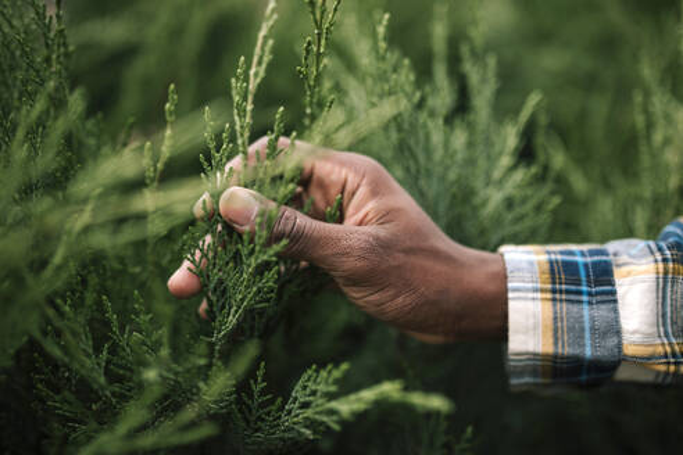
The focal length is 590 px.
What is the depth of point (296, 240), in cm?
34.9
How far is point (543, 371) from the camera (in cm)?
40.9
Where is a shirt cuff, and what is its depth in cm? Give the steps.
Position in the image: (561, 315)
Edges: (554, 246), (568, 383)
Size in the image = sqrt((568 - 554)^2 + (383 - 246)^2) = 138 px
Actual size: about 9.3 cm
Depth = focal length * actual size / size in the image = 590 * 9.3 / 138 = 39.8 cm
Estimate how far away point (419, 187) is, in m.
0.495
